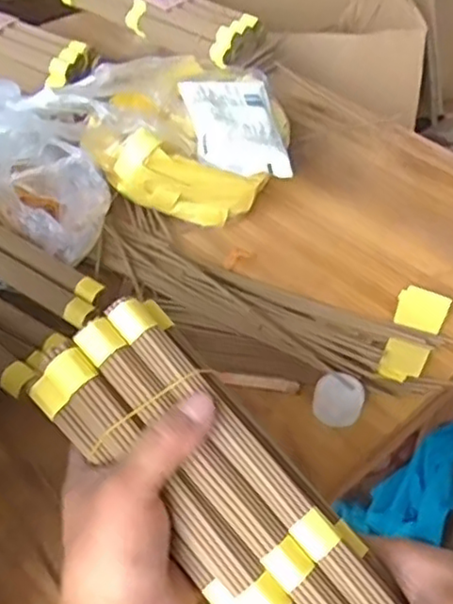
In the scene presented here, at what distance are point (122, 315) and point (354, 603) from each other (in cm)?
19.3

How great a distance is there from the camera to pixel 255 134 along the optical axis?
68.1cm

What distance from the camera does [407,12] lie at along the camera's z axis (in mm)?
1340

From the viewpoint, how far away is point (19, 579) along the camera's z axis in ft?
1.377

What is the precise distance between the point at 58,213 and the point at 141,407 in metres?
0.346

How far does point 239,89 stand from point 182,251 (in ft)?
0.694

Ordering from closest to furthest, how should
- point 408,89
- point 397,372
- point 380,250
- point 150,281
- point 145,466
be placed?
point 145,466 < point 397,372 < point 150,281 < point 380,250 < point 408,89

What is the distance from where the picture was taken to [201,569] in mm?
341

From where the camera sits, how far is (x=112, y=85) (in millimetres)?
697

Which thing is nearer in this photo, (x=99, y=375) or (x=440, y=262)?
(x=99, y=375)

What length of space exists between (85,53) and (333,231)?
0.380 meters

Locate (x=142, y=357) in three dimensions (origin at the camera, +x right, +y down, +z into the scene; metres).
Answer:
(-0.046, 0.031, 0.366)

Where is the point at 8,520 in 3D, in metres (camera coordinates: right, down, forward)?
(-0.149, 0.149, 0.447)

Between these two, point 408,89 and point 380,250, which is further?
point 408,89

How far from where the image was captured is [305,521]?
0.339 m

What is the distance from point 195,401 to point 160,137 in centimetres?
37.2

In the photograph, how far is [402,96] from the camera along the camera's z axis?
1141 mm

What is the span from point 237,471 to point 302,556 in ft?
0.176

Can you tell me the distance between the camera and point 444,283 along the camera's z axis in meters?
0.625

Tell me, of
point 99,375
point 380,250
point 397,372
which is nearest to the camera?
point 99,375

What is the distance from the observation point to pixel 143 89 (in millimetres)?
700

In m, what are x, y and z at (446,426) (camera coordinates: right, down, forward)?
(0.285, 0.161, 0.861)

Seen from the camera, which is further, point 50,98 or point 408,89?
point 408,89
